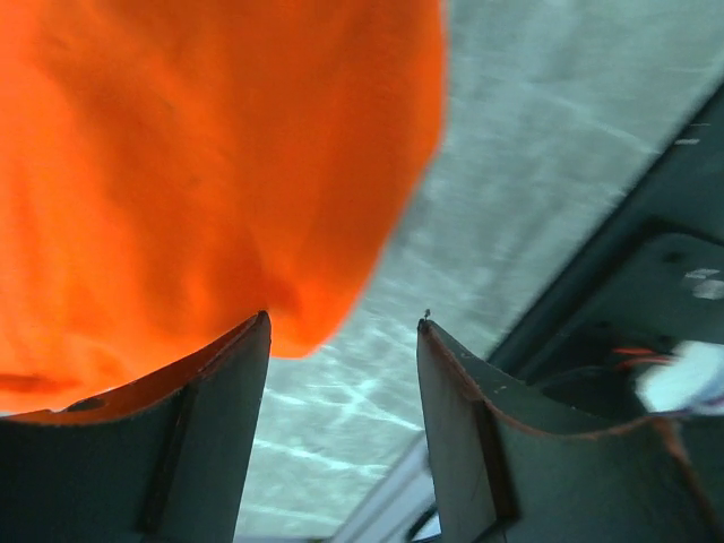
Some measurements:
camera proximity the surface at [197, 449] vs the surface at [232, 160] = surface at [197, 449]
the surface at [360, 463] observed depth (m) = 0.282
farther from camera (the surface at [83, 253] vs the surface at [204, 91]) = surface at [83, 253]
the surface at [677, 57] depth (m) = 0.131
the surface at [575, 179] depth estimate (m) = 0.157
true distance the surface at [360, 463] to the surface at [677, 57] (m) = 0.258
